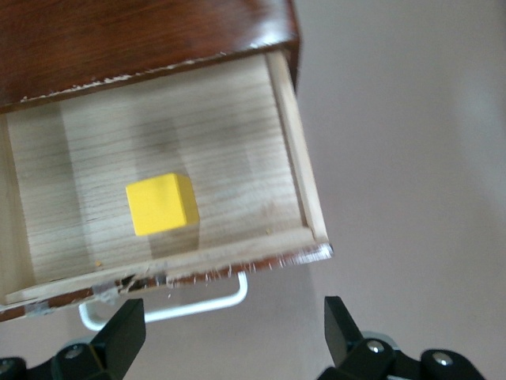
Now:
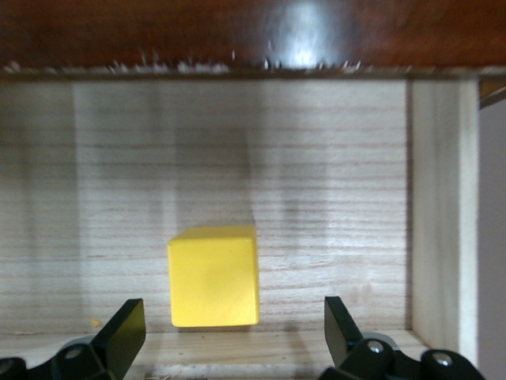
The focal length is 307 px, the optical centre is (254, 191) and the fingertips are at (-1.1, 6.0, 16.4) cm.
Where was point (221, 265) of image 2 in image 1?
[158, 192]
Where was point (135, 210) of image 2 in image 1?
[112, 184]
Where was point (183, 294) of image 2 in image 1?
[138, 214]
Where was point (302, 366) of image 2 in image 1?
[224, 251]
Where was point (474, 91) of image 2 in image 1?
[282, 57]
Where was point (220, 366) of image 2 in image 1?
[172, 262]
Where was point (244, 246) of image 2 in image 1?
[170, 178]
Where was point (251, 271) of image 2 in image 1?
[176, 192]
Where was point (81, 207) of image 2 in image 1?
[77, 189]
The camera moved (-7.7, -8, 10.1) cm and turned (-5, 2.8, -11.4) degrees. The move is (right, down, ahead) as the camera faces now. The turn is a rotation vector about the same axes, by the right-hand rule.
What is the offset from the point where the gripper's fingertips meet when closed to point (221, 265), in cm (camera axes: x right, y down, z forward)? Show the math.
Same point in image 1: (158, 192)
Lens distortion: small
With the camera's turn undone = (158, 192) rotated by (5, -2.8, 11.4) degrees = (145, 144)
Disparity in y = 144 − 265 = -121 px
Pixels from centre = 144 − 191 = -47 px
Depth = (focal length × move down − pixels from centre × move ahead) ÷ disparity = (307 × (-8) − (-47) × 10.1) ÷ (-121) = (-2456 − (-474.7)) ÷ (-121) = -1981.3 ÷ (-121) = 16.4 cm
Right of the camera = (x − centre x) × depth ÷ focal length = (221 − 254) × 16.4 ÷ 307 = -1.8 cm
Down from the camera = (y − centre y) × depth ÷ focal length = (265 − 191) × 16.4 ÷ 307 = 4.0 cm
Offset = (right, down, depth) − fingertips = (-1.8, 4.0, 16.4) − (-1.1, 6.0, 16.4) = (-0.7, -2.0, 0.0) cm
Between the fingers? no
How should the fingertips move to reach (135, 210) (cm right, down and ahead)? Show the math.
Same point in image 1: (112, 184)
Lens distortion: small
With the camera's turn undone = (112, 184) rotated by (5, -2.8, 11.4) degrees = (99, 126)
Disparity in y = 126 − 210 = -84 px
Pixels from centre = 126 − 191 = -65 px
Depth = (focal length × move down − pixels from centre × move ahead) ÷ disparity = (307 × (-8) − (-65) × 10.1) ÷ (-84) = (-2456 − (-656.5)) ÷ (-84) = -1799.5 ÷ (-84) = 21.4 cm
Right of the camera = (x − centre x) × depth ÷ focal length = (135 − 254) × 21.4 ÷ 307 = -8.3 cm
Down from the camera = (y − centre y) × depth ÷ focal length = (210 − 191) × 21.4 ÷ 307 = 1.3 cm
Offset = (right, down, depth) − fingertips = (-8.3, 1.3, 21.4) − (-1.1, 6.0, 16.4) = (-7.2, -4.7, 5.0) cm
Between the fingers? no
